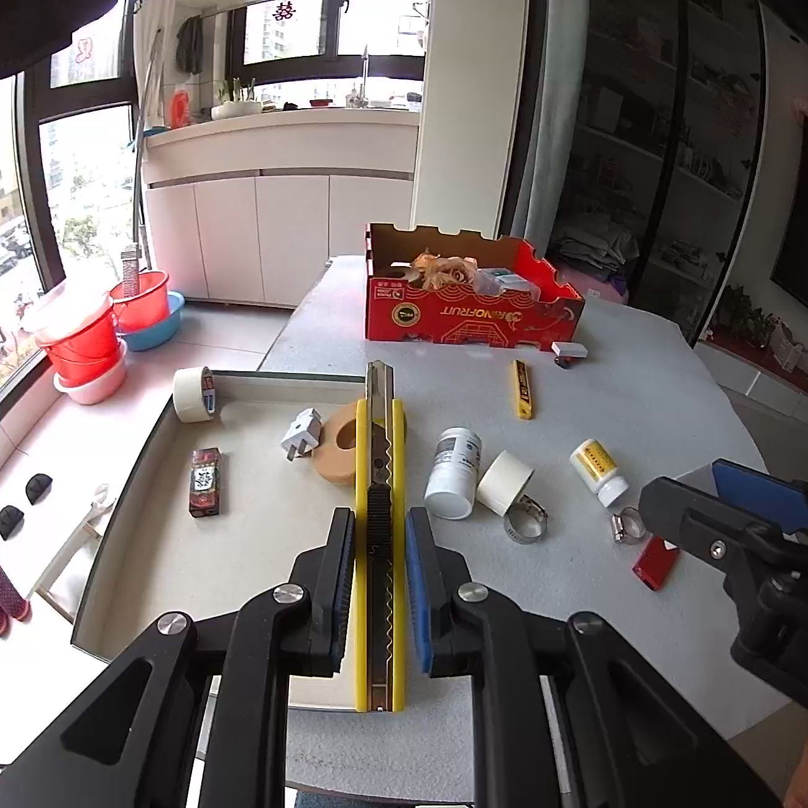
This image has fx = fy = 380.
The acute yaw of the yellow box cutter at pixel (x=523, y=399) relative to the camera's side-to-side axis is 82°.
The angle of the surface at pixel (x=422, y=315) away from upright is 2°.
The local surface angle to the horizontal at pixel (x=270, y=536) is 2°.
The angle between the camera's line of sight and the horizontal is 42°.
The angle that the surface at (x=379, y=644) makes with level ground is 30°.
